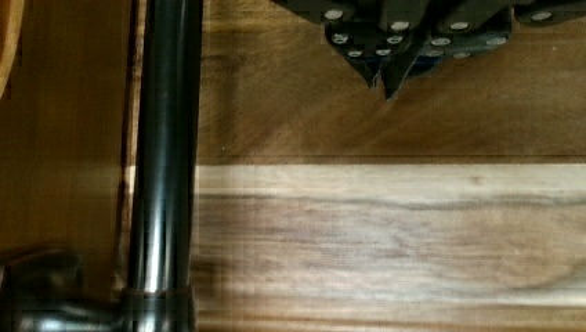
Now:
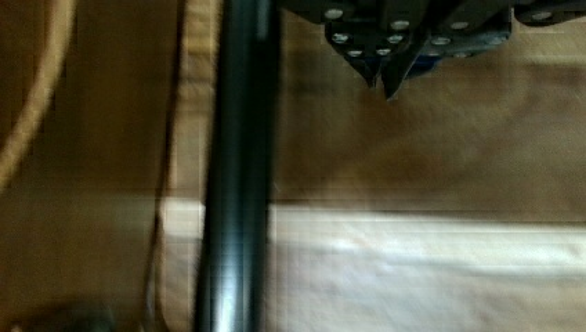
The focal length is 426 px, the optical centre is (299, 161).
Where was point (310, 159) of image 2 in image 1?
[250, 125]
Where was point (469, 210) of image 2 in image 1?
[386, 161]
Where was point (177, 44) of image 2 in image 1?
[131, 33]
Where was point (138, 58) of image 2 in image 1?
[89, 47]
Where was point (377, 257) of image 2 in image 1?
[309, 206]
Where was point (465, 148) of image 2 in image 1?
[382, 107]
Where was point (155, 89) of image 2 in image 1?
[109, 72]
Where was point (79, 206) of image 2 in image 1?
[41, 172]
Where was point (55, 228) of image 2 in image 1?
[20, 189]
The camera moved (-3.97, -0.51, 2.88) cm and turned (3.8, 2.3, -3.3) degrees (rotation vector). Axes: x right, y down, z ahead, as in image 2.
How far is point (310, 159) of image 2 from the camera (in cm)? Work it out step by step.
In image 1: (250, 125)
Lens distortion: small
Corrected for the turn = (250, 125) rotated by (-3.8, -2.3, 3.3) degrees = (234, 150)
Disparity in x = 234 - 310 = -76 px
Pixels from centre = 234 - 299 = -65 px
Depth = (focal length * move right - pixels from centre * move ahead) / disparity = (426 * (-3.97) - (-65) * 2.88) / (-76) = (-1691.22 - (-187.2)) / (-76) = -1504.02 / (-76) = 19.8 cm
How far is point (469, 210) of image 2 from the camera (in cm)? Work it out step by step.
In image 1: (386, 161)
Lens distortion: small
Corrected for the turn = (386, 161) rotated by (-3.8, -2.3, 3.3) degrees = (368, 194)
Disparity in x = 368 - 469 = -101 px
Pixels from centre = 368 - 299 = 69 px
Depth = (focal length * move right - pixels from centre * move ahead) / disparity = (426 * (-3.97) - 69 * 2.88) / (-101) = (-1691.22 - 198.72) / (-101) = -1889.94 / (-101) = 18.7 cm
